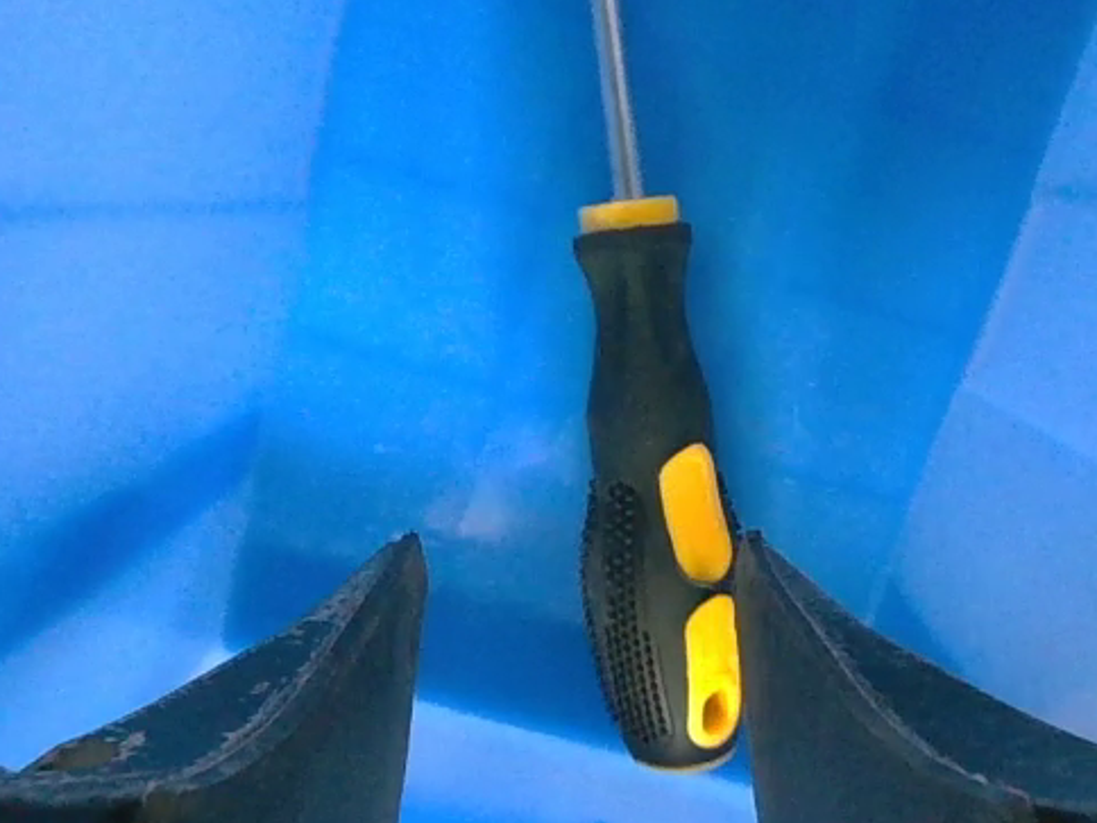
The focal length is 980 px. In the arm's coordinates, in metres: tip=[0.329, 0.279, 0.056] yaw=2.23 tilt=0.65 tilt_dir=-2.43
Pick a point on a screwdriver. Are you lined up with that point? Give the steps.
Screwdriver: pixel (658, 522)
Spot straight below the gripper: (587, 512)
Gap right in the picture ≈ 0.013 m
Gap up in the picture ≈ 0.000 m
Picture right, in the arm's axes = (cos(yaw), sin(yaw)) = (cos(2.23), sin(2.23)) = (-0.612, 0.790)
Picture up, in the arm's axes = (-sin(yaw), cos(yaw)) = (-0.790, -0.612)
Move = gap right · picture right + gap up · picture up = 0.013 · (-0.612, 0.790) + 0.000 · (-0.790, -0.612) = (-0.008, 0.010) m
Target = tip + move = (0.329, 0.279) + (-0.008, 0.010) = (0.321, 0.289) m
Distance to move = √((-0.008)² + 0.010²) = 0.013 m
Lined up (within 0.02 m)? 0.013 < 0.02, so yes
